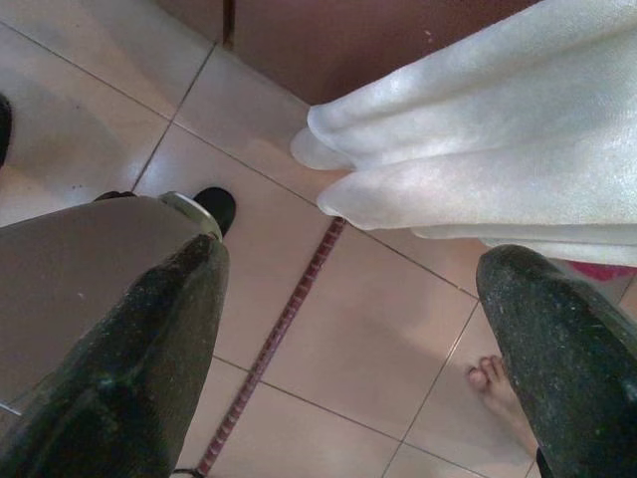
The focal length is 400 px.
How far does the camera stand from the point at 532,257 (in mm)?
86

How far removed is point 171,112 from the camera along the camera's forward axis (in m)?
0.604

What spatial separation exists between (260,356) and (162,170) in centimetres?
34.1

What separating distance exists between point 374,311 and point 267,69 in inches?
17.10

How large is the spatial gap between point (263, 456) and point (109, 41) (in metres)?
0.711

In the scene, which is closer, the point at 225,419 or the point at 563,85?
the point at 563,85

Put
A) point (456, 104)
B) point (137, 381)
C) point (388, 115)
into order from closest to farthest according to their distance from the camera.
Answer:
point (137, 381)
point (456, 104)
point (388, 115)

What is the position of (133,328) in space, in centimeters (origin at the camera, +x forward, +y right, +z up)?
(6.1, -2.9, -1.5)

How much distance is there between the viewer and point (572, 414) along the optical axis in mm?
65

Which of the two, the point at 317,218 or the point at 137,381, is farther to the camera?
the point at 317,218

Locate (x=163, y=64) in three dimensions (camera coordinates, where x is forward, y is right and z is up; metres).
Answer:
(0.594, -0.233, 0.249)

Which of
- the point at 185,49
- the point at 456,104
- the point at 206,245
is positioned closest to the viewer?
the point at 206,245

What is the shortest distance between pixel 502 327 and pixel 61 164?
66.0 cm

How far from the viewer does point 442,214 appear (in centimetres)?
21.4

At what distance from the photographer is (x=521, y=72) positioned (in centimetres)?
16.3

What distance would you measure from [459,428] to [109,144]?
812 millimetres

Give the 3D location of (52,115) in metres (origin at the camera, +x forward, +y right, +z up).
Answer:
(0.574, -0.385, 0.168)

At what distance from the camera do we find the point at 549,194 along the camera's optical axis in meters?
0.156

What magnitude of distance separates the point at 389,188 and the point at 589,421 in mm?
197

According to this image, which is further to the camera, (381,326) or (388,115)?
(381,326)

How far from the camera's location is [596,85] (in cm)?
13.7

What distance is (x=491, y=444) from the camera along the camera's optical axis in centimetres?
81.7

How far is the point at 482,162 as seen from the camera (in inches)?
7.38
